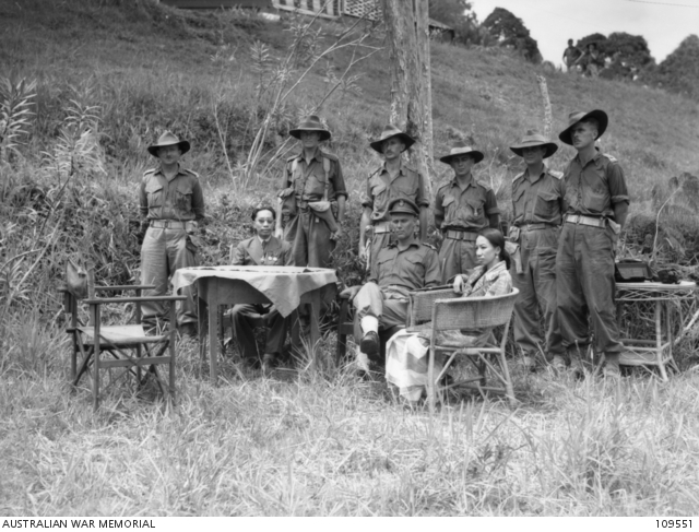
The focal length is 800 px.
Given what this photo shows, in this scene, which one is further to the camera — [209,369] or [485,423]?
[209,369]

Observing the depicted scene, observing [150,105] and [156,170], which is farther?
[150,105]

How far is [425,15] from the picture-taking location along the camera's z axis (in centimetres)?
977

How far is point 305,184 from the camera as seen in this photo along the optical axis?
733 cm

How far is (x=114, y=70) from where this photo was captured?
13.4 m

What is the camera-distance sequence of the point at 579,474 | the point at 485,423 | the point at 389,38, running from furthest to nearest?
the point at 389,38 > the point at 485,423 > the point at 579,474

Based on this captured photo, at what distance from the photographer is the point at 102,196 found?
827 cm

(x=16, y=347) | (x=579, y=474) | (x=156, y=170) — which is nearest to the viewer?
(x=579, y=474)

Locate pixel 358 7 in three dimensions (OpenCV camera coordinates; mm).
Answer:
(310, -8640, 26766)

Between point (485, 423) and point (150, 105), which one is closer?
point (485, 423)

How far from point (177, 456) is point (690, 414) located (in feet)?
10.5

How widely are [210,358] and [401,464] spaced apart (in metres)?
2.13

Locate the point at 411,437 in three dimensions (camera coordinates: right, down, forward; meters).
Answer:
(0.35, 0.96, 4.49)

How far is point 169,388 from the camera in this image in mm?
5328

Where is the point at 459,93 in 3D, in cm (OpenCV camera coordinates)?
(273, -429, 1995)

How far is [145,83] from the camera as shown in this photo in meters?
11.9

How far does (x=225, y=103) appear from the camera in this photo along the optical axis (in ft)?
39.4

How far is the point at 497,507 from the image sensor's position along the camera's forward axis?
3809mm

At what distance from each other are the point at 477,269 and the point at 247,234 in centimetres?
337

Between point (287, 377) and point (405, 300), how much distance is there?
109cm

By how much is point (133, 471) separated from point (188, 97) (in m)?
8.58

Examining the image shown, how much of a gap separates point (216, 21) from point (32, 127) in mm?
11549

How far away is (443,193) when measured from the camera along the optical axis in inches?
279
